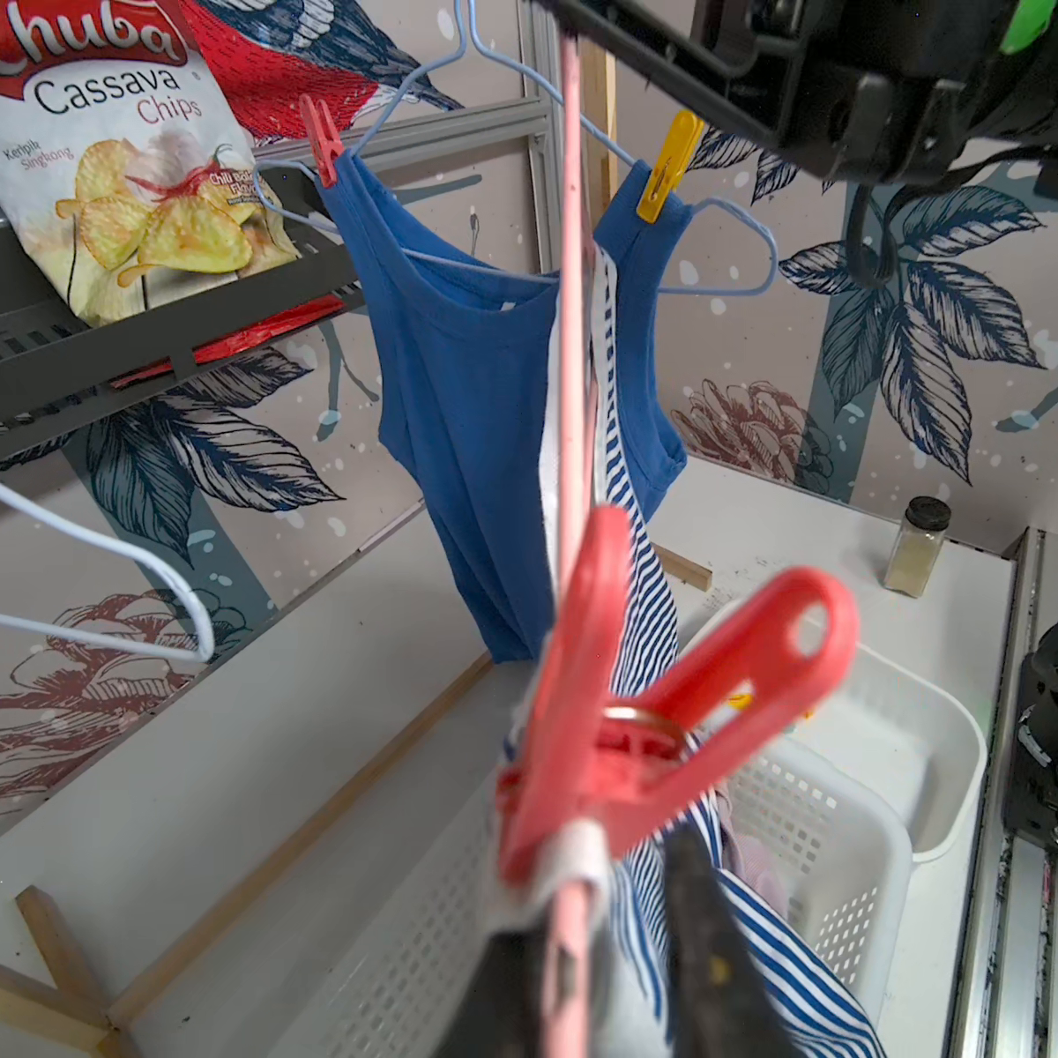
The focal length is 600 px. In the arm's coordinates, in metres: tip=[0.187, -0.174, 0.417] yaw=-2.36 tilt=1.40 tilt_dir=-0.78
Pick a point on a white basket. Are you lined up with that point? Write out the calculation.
White basket: at (829, 828)
Where the gripper would land if it went straight down: (605, 853)
Gap right in the image ≈ 0.149 m
Gap up in the image ≈ 0.172 m
Image right, in the arm's axes = (cos(yaw), sin(yaw)) = (cos(-2.36), sin(-2.36)) = (-0.710, -0.704)
Image up, in the arm's axes = (-sin(yaw), cos(yaw)) = (0.704, -0.710)
Move = gap right × image right + gap up × image up = 0.149 × (-0.710, -0.704) + 0.172 × (0.704, -0.710) = (0.015, -0.227) m
Target = tip + move = (0.187, -0.174) + (0.015, -0.227) = (0.202, -0.401) m
Length of the move = √(0.015² + (-0.227)²) = 0.227 m
Lined up (within 0.02 m)? 0.227 ≥ 0.02, so no
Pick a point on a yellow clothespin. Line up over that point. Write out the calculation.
Yellow clothespin: at (675, 156)
Where the gripper would land if it went straight down: (605, 853)
Gap right in the image ≈ 0.041 m
Gap up in the image ≈ 0.323 m
Image right, in the arm's axes = (cos(yaw), sin(yaw)) = (cos(-2.36), sin(-2.36)) = (-0.710, -0.704)
Image up, in the arm's axes = (-sin(yaw), cos(yaw)) = (0.704, -0.710)
Move = gap right × image right + gap up × image up = 0.041 × (-0.710, -0.704) + 0.323 × (0.704, -0.710) = (0.198, -0.258) m
Target = tip + move = (0.187, -0.174) + (0.198, -0.258) = (0.385, -0.432) m
Length of the move = √(0.198² + (-0.258)²) = 0.325 m
Lined up already (within 0.02 m)? 0.325 ≥ 0.02, so no
